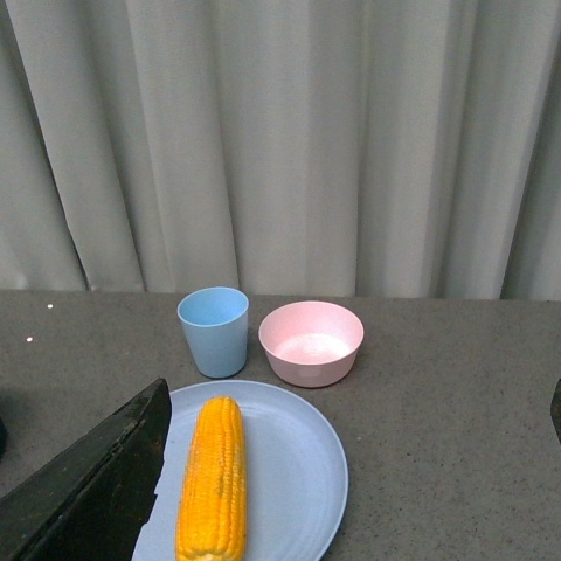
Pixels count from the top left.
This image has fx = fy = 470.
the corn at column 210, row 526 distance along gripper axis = 11.7 centimeters.
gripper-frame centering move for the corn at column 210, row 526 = 7.9 centimeters to the left, 23.4 centimeters down.
